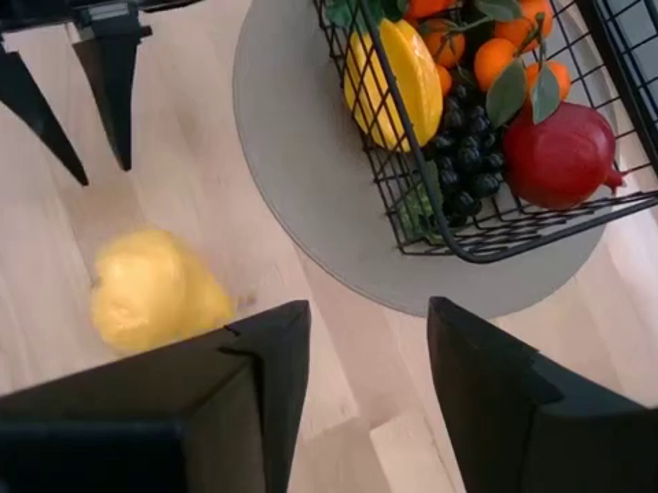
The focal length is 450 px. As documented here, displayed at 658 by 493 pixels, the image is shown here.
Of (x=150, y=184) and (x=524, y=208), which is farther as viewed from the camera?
(x=524, y=208)

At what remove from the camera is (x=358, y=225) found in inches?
14.03

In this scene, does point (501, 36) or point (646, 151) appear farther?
point (646, 151)

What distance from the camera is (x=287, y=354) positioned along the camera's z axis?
80mm

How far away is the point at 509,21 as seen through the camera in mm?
347

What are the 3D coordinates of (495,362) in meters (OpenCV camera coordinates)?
(0.027, 0.019, 0.071)

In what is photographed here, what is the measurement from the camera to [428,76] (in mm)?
315

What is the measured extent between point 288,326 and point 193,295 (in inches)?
7.99

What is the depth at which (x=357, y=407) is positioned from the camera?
0.33 m

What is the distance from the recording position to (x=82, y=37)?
0.21 metres

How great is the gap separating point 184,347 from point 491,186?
11.90 inches

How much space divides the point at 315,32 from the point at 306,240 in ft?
0.58

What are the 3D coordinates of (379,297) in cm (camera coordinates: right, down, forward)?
(4.0, 4.1, 35.2)

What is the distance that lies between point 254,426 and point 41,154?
31.8 centimetres

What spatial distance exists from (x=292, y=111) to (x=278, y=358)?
1.005 ft

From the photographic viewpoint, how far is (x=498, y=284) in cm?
38.4

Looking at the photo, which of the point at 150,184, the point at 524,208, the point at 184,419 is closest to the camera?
the point at 184,419

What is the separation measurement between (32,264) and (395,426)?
11.21 inches

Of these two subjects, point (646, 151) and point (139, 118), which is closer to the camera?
point (139, 118)

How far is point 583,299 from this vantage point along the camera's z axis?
40.6 cm

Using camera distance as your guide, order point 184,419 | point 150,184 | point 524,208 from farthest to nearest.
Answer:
1. point 524,208
2. point 150,184
3. point 184,419

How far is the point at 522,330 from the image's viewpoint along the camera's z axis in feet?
1.26

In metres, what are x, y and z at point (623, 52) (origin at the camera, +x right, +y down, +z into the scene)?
(0.301, -0.199, 0.450)
